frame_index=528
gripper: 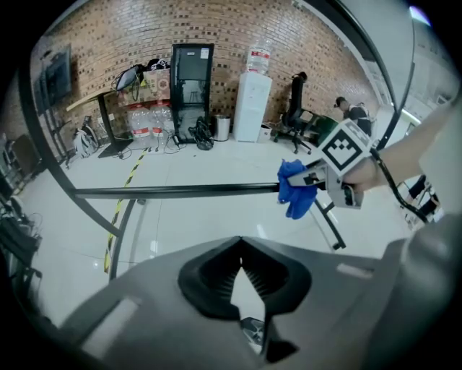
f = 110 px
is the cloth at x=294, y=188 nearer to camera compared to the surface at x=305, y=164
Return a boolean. true
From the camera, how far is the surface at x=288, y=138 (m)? around 1.63 meters
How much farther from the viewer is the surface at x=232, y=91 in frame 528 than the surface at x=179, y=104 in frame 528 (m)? around 0.31 meters
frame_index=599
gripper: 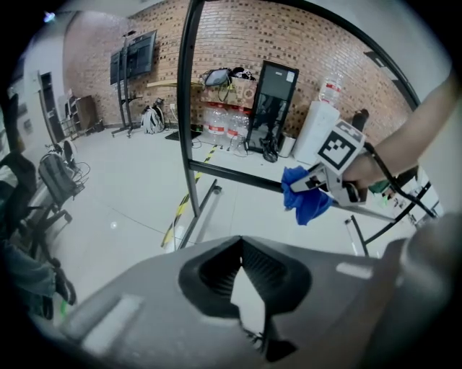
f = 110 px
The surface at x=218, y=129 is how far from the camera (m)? around 1.10 meters
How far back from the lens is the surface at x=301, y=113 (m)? around 1.18 meters
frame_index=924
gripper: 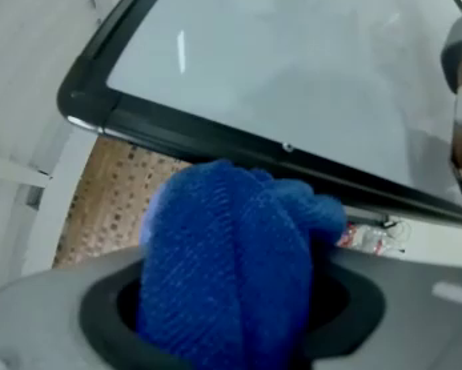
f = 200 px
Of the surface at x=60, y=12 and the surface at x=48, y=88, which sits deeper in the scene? the surface at x=48, y=88
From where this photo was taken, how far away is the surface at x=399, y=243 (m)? around 1.23 meters
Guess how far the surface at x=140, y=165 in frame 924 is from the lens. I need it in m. around 1.29 meters
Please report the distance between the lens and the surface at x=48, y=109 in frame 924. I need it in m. around 0.90 meters
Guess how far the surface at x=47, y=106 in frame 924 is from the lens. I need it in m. around 0.89 meters
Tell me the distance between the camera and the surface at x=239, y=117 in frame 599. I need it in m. around 1.02 meters
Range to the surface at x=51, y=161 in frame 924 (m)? around 1.10 meters
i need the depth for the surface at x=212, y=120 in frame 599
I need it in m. around 1.06 meters
